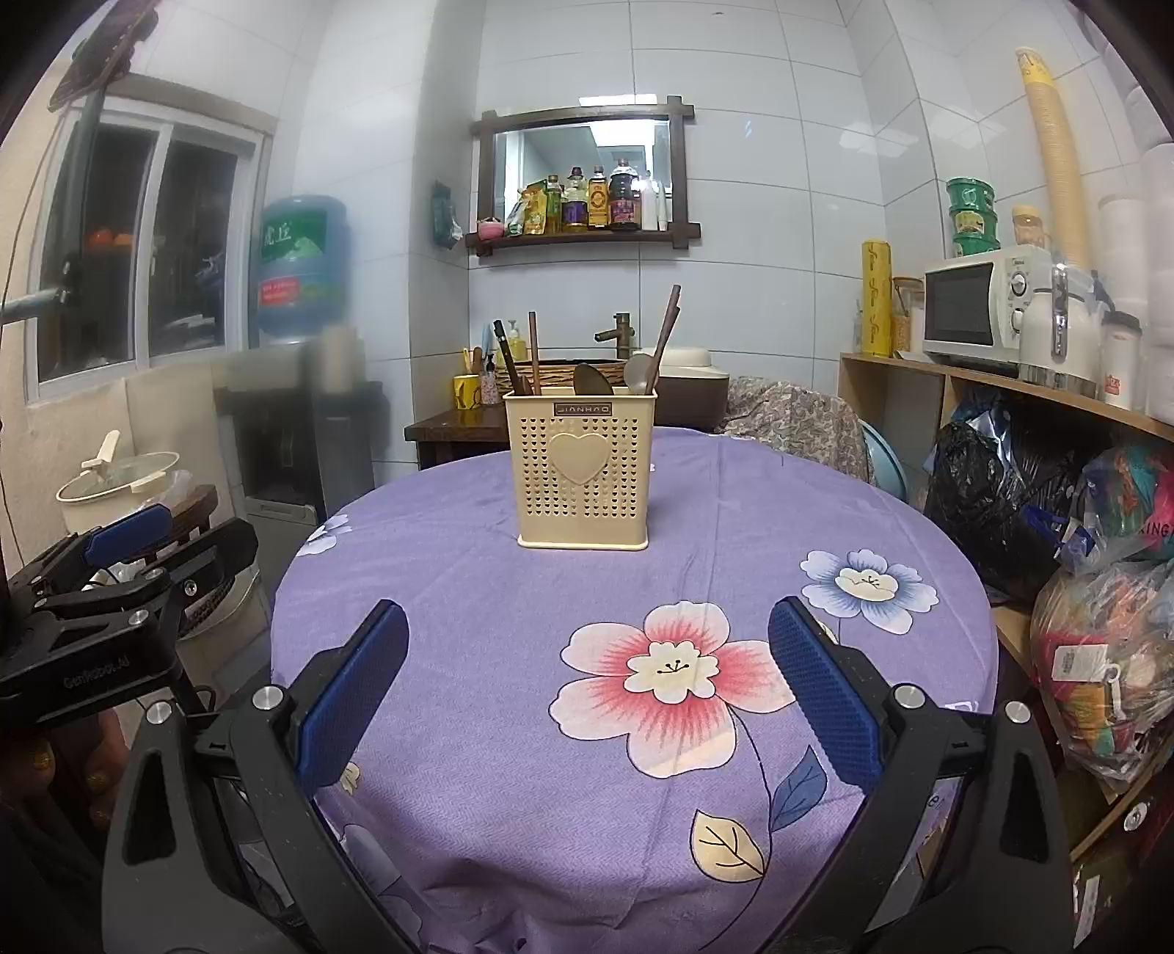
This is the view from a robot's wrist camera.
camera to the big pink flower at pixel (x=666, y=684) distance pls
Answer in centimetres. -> 26.3 centimetres
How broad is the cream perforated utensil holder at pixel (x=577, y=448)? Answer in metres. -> 0.130 metres
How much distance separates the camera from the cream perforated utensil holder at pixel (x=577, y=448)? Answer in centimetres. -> 41.6 centimetres
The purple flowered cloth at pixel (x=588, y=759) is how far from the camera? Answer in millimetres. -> 206 millimetres
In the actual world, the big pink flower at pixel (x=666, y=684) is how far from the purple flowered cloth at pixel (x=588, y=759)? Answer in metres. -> 0.078 metres
